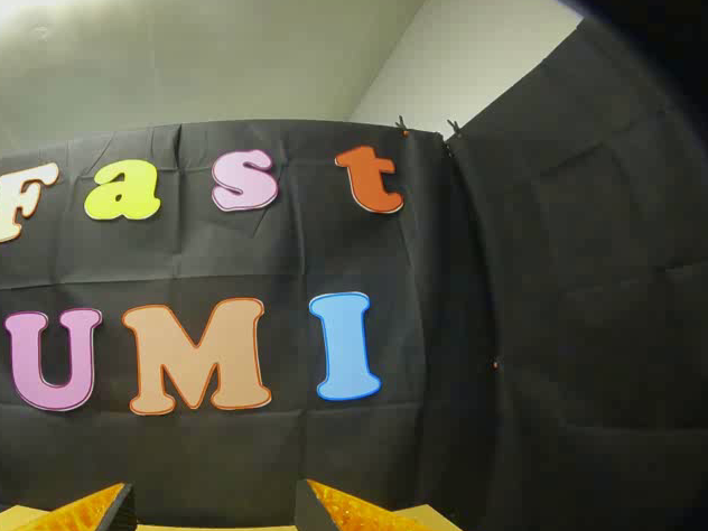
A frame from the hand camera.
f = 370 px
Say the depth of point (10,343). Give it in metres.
It's roughly 0.721 metres from the lens.
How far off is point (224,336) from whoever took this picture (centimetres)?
Close to 92.9 centimetres.
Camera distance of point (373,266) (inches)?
45.4 inches or so.
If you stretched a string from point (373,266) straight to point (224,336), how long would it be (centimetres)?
Best guess: 51.2 centimetres.
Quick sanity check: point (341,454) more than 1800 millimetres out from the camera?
no
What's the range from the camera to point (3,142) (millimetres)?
Its depth is about 1852 millimetres.
